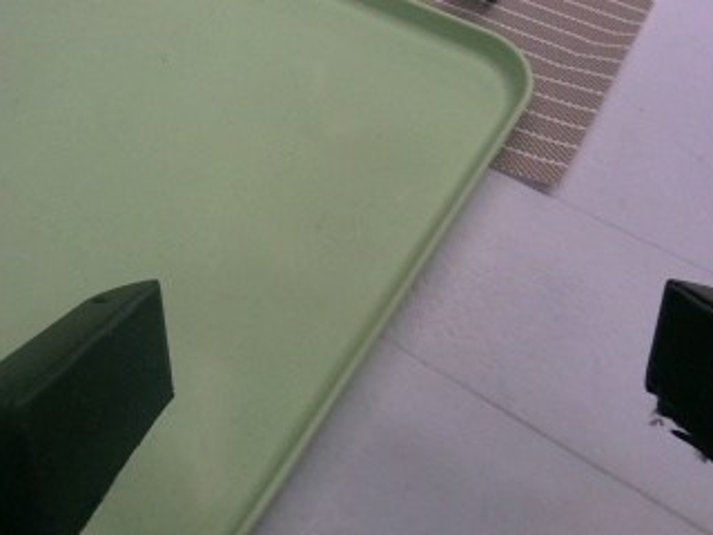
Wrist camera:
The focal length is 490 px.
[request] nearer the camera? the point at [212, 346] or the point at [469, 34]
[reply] The point at [212, 346] is nearer.
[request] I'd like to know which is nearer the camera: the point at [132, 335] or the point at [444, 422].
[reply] The point at [132, 335] is closer to the camera.
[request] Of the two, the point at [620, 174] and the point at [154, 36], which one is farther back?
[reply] The point at [154, 36] is further away.
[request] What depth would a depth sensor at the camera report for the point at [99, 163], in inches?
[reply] 8.5 in or so.
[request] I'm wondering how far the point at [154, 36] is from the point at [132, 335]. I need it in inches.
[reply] The distance is about 8.9 in.
